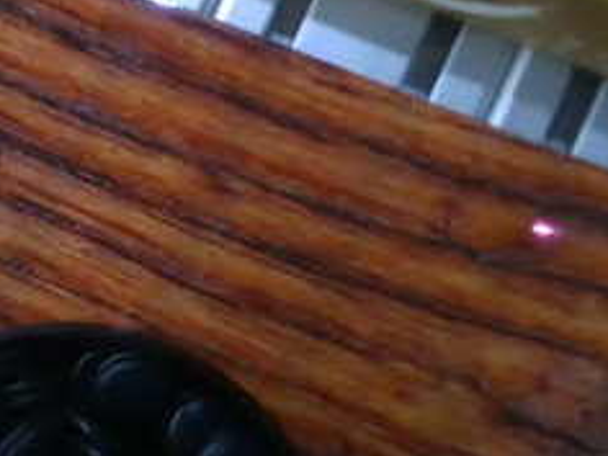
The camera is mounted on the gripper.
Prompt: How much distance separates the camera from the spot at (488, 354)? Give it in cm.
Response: 32.1 centimetres.

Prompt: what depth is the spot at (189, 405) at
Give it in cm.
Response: 27.3 centimetres.

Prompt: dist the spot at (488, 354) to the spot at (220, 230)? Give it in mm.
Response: 78 millimetres.

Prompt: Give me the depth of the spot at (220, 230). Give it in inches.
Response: 12.4 inches.

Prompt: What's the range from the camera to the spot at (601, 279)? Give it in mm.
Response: 324 millimetres.

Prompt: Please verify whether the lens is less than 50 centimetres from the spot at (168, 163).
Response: Yes.

